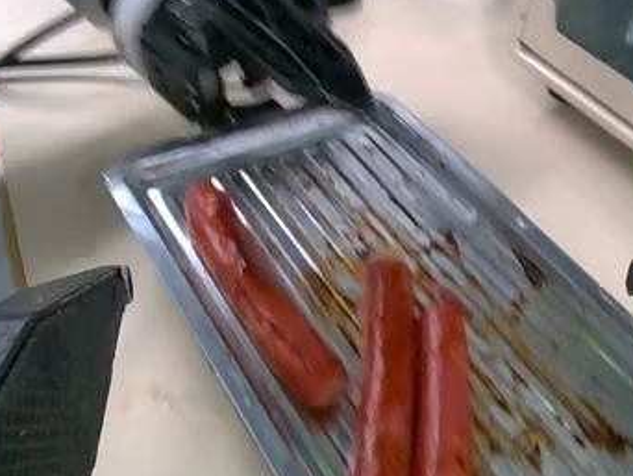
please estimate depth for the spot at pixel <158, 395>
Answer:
Looks like 0.26 m.
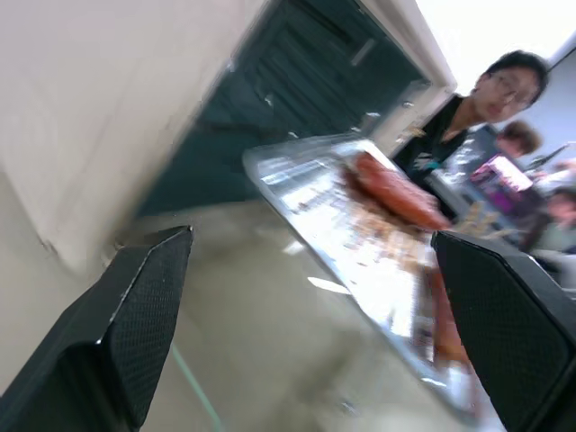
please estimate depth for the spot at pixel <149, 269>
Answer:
Looks like 0.07 m.
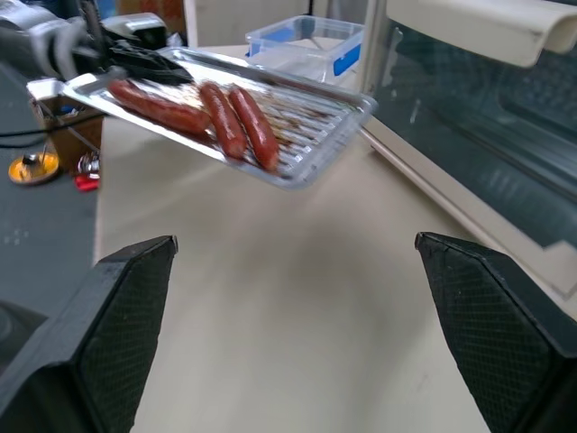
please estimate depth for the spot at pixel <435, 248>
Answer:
Looks like 0.09 m.
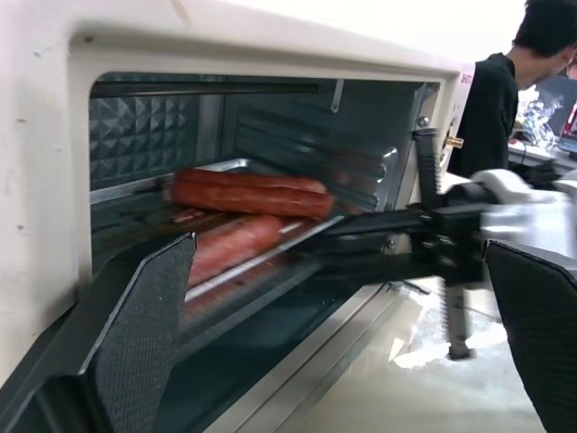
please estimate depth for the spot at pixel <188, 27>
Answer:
Looks like 0.10 m.
